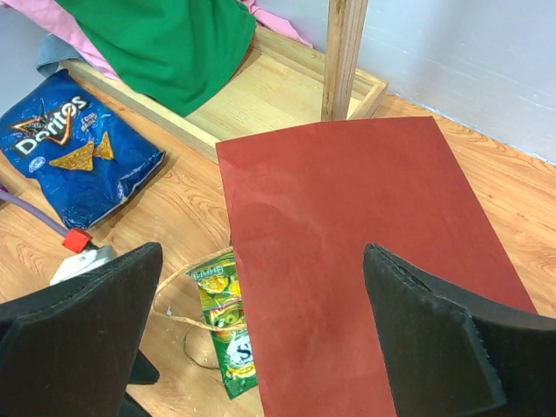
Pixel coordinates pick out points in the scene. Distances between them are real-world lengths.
| the spot at pixel x=505, y=107 ↔ the spot at pixel x=109, y=56 distance | 58 cm. |
| lens-to-spot at pixel x=319, y=190 distance | 34 cm. |
| camera range to the spot at pixel x=86, y=371 | 9 cm. |
| measured depth of the spot at pixel x=505, y=107 | 47 cm. |
